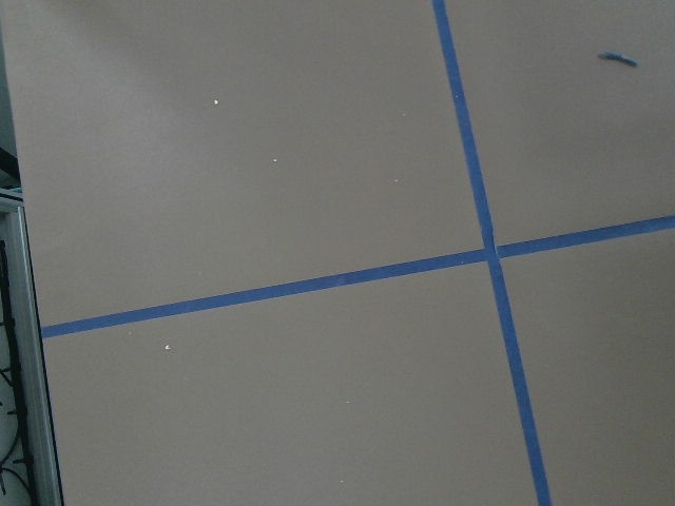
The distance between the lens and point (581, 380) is 38.1 cm.
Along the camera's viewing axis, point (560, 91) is 39.5 cm out.
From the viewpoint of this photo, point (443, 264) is 39.9 cm away.
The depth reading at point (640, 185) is 38.3 cm.
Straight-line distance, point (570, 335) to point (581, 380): 3.5 cm.
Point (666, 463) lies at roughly 37.1 cm from the camera.
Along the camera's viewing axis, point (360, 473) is 39.9 cm out.
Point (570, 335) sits 38.4 cm from the camera.
